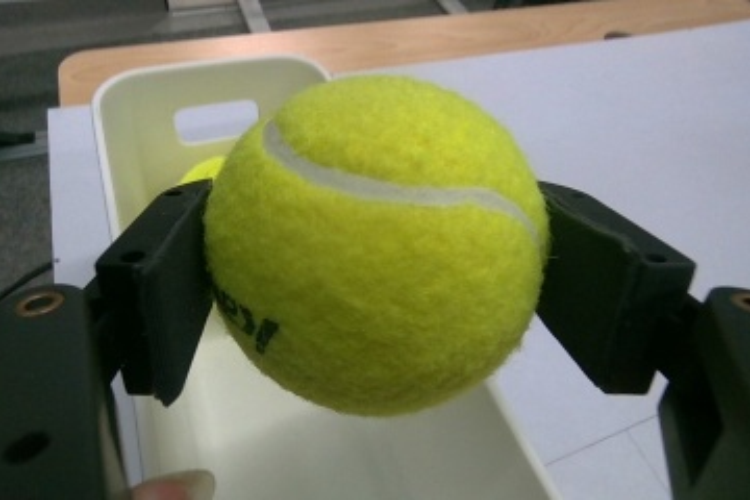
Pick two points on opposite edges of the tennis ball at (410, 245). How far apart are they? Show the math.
True size: about 6.6 cm
Opposite edges: (207, 245), (546, 245)
Apparent size = 546 - 207 = 339 px
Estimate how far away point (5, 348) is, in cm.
6.3
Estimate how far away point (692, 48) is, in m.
0.453
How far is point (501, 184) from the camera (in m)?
0.080
